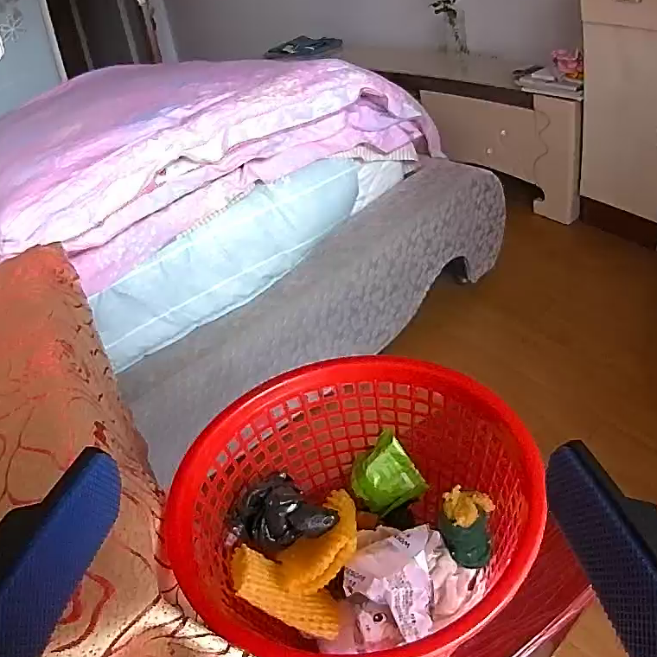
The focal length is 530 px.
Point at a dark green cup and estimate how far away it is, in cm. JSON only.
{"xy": [470, 537], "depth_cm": 28.4}
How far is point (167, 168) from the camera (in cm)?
83.4
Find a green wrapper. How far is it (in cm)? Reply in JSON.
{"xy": [386, 471], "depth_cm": 35.7}
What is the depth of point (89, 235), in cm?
77.2
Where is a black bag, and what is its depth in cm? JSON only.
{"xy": [278, 510], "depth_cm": 31.1}
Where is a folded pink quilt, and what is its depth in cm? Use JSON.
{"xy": [200, 143], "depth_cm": 85.8}
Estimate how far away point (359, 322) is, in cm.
104.8
